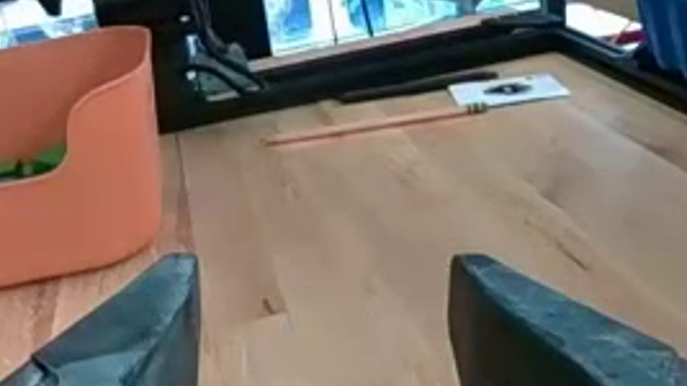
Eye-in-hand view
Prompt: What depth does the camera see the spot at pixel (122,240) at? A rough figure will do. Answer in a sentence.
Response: From the viewpoint of this photo, the spot at pixel (122,240) is 52 centimetres away.

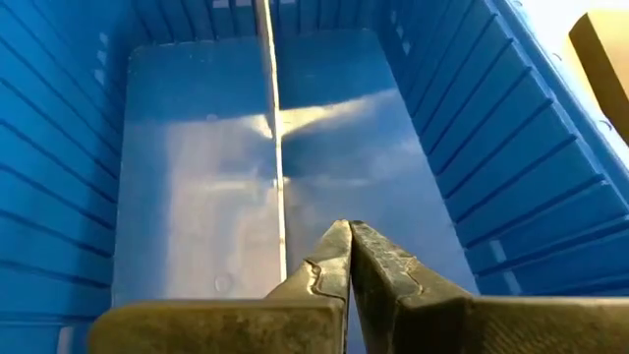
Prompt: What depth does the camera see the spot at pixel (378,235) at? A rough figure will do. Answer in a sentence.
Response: From the viewpoint of this photo, the spot at pixel (378,235) is 9 centimetres away.

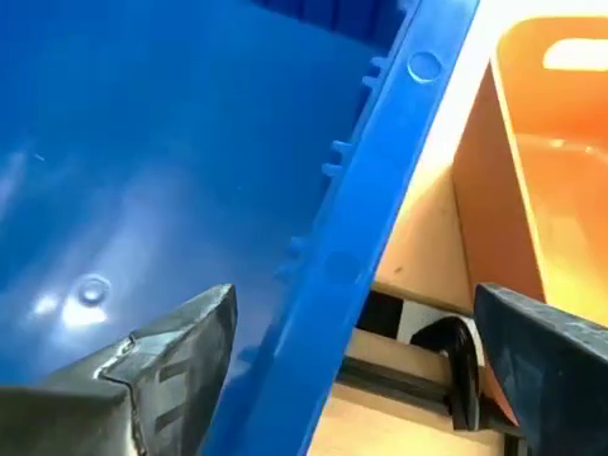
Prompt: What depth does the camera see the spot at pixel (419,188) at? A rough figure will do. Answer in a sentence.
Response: From the viewpoint of this photo, the spot at pixel (419,188) is 34 centimetres away.

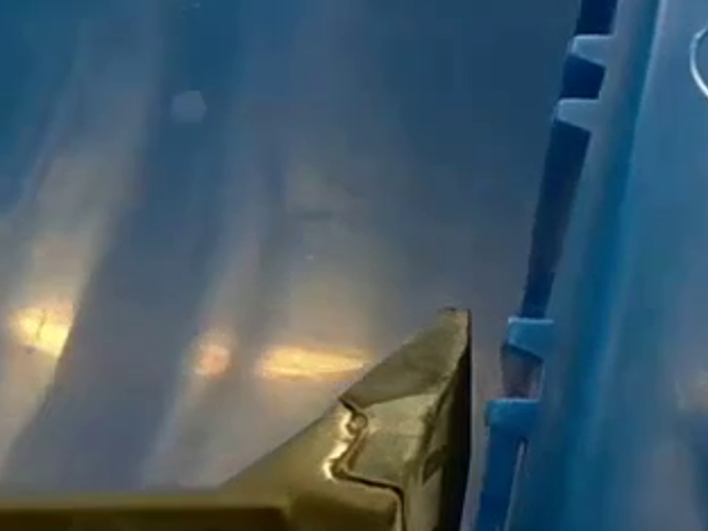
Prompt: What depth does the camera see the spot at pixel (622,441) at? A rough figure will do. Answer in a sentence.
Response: From the viewpoint of this photo, the spot at pixel (622,441) is 6 centimetres away.

